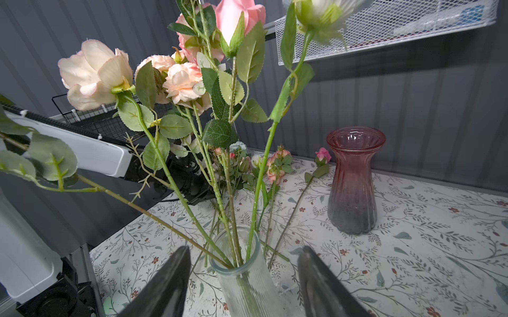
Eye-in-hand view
Input: Pulled directly away from the camera, would the pink fabric rose near (x=231, y=17) lead the way ahead of the pink vase near (x=355, y=143)?
Output: no
Input: Would shifting the pink vase near (x=355, y=143) to the right, in the camera's view, reduce its clearance from the pink fabric rose near (x=231, y=17)?
Output: no
Input: In an image editor, if I drag the pink vase near (x=355, y=143) horizontally until it overlaps the gripper, which direction, left or right, do I drag?
Output: left
Input: Using screen coordinates where y increases downward, is the dy needed to move a cursor from the pink vase near (x=355, y=143) to the pink fabric rose near (x=231, y=17) positive or negative?
Output: negative
